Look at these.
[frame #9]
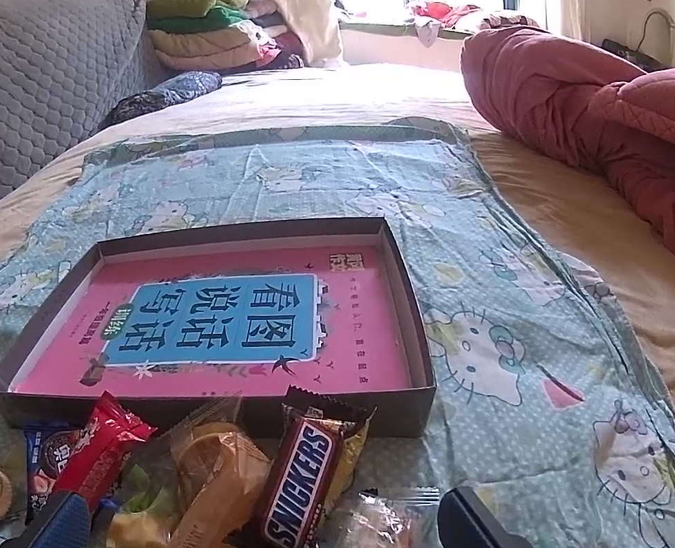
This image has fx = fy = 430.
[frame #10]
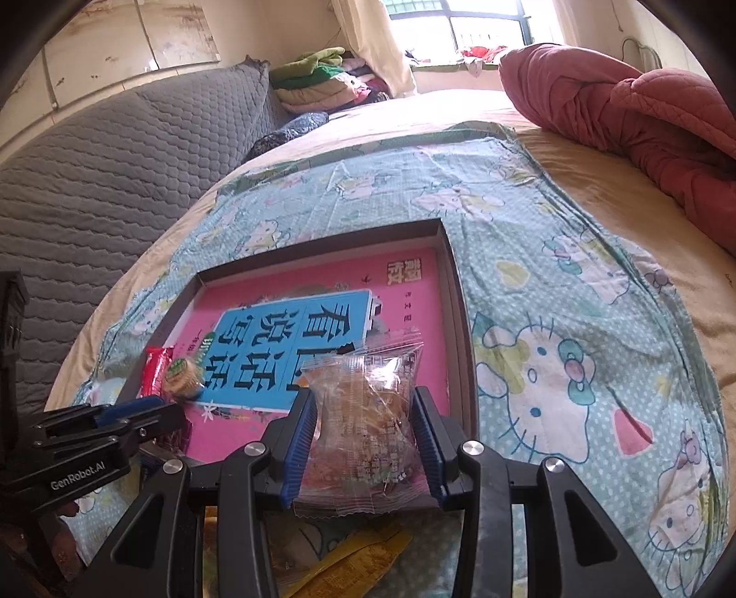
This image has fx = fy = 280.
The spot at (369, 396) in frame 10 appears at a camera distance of 11.5 centimeters.
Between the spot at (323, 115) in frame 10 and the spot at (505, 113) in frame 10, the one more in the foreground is the spot at (505, 113) in frame 10.
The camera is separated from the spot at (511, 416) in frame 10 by 14.0 centimeters.
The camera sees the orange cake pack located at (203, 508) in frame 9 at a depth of 15.3 centimeters.
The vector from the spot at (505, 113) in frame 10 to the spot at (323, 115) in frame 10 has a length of 90.6 centimeters.
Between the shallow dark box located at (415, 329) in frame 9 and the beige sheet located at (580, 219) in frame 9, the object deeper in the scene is the beige sheet.
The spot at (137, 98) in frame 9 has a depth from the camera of 116.8 centimeters.
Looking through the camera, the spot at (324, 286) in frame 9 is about 36.1 centimeters away.
